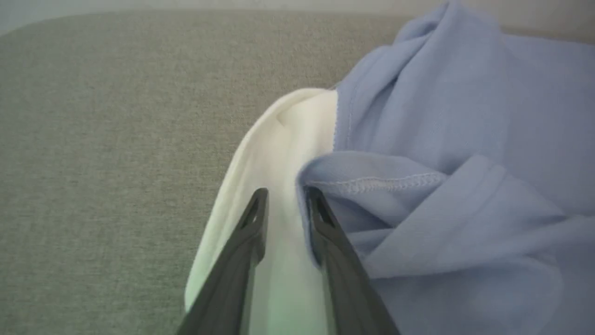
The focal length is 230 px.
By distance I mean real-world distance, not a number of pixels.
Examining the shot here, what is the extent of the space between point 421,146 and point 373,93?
1.68 inches

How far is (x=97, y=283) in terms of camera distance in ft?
0.373

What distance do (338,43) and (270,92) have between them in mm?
87

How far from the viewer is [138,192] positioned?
135 mm

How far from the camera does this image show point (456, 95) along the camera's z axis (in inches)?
5.71

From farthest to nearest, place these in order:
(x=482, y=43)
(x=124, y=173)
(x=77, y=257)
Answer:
(x=482, y=43) > (x=124, y=173) > (x=77, y=257)

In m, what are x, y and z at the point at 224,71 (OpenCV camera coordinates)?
(-0.057, -0.073, 0.183)

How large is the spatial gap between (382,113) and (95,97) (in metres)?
0.208

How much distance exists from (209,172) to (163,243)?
45 millimetres

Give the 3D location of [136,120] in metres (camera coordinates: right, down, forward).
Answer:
(-0.111, -0.030, 0.159)

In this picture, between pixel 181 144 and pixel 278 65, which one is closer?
pixel 181 144

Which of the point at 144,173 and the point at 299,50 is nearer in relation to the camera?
the point at 144,173

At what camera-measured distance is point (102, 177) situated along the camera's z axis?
139 millimetres

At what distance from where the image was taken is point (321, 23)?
0.729ft

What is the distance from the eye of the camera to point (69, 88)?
0.574 ft

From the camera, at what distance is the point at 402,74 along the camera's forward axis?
141mm

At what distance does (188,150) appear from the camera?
0.148 m
